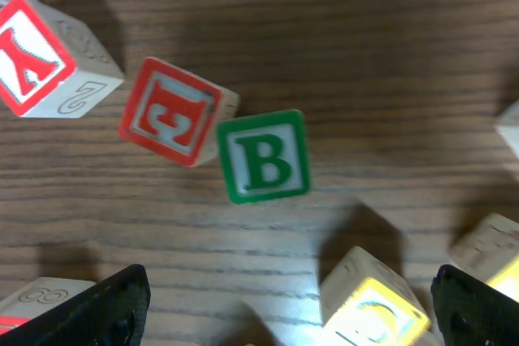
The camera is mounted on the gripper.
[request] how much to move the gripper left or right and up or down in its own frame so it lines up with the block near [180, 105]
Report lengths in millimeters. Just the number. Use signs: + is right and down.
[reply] -36, -46
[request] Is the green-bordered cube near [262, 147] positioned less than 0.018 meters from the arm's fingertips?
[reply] Nope
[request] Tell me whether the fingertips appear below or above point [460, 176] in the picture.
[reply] Below
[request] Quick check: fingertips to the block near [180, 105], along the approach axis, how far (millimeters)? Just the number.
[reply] 35
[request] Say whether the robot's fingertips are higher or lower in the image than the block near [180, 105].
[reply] Lower
